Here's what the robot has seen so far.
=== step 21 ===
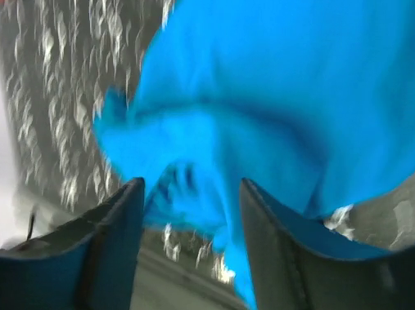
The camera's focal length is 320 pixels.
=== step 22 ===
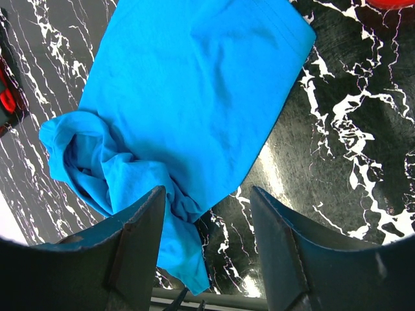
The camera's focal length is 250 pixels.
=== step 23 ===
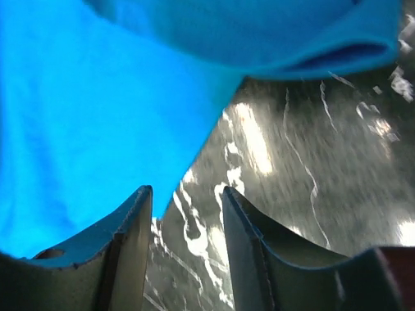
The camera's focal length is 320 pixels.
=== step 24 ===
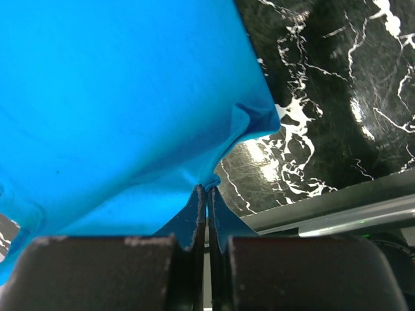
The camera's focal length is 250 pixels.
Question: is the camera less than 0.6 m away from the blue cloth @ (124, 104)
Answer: yes

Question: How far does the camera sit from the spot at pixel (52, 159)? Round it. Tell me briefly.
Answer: Around 0.40 m.

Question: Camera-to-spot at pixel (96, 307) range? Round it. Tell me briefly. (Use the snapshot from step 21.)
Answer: 0.08 m.

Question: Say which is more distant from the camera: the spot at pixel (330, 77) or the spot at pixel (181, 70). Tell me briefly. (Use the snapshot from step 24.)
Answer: The spot at pixel (181, 70), by depth.

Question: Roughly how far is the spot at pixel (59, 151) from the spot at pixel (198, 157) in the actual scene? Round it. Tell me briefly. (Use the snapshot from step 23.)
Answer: roughly 0.11 m

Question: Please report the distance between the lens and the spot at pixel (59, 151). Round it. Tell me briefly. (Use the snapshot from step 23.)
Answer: About 0.24 m from the camera.

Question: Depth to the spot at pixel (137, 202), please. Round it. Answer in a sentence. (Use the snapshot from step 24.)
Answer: I'd say 0.38 m.

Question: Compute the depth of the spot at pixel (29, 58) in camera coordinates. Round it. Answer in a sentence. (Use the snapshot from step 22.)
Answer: It's 0.43 m away.

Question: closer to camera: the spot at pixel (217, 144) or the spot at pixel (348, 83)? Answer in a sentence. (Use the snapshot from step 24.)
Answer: It looks like the spot at pixel (348, 83) is nearer.

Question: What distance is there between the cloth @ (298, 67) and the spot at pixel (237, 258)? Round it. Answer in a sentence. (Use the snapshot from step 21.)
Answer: The distance is about 0.17 m.

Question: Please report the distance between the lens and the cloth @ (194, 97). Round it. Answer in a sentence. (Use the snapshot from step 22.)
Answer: That's 0.28 m.

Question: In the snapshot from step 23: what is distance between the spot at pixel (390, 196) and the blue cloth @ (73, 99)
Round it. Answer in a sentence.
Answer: I'd say 0.20 m.

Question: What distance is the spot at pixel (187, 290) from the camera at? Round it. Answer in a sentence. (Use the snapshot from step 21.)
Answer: The depth is 0.43 m.

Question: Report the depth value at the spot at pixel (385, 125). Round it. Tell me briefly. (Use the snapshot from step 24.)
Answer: Roughly 0.21 m.

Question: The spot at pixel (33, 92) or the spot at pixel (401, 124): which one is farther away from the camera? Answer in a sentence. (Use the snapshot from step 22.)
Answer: The spot at pixel (33, 92), it's more distant.

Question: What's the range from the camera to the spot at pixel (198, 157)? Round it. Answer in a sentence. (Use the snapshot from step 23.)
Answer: I'd say 0.20 m.

